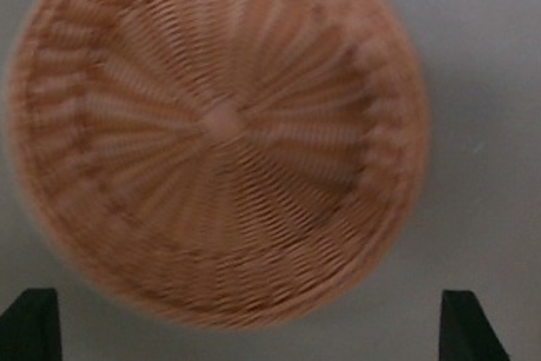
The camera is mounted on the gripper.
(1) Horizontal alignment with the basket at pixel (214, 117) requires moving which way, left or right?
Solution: Left
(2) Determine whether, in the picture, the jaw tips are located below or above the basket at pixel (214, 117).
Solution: Below
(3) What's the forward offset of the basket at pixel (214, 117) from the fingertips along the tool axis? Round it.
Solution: 13 inches
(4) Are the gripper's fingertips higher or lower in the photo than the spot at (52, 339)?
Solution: Higher
